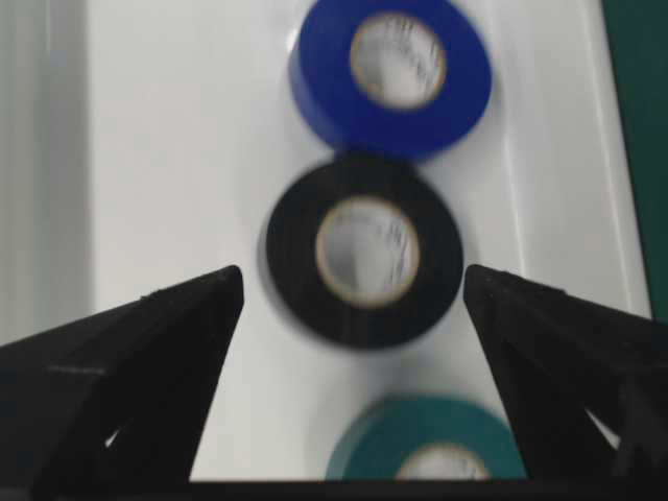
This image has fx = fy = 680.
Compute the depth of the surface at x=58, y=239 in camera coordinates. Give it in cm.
22.9
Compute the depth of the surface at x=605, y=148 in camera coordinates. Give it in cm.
27.0
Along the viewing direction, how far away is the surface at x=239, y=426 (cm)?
23.3
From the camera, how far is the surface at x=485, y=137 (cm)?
27.4
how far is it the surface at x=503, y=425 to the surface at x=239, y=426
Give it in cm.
9.1
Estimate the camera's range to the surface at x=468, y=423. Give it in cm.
23.1
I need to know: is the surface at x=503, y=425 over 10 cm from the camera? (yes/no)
yes
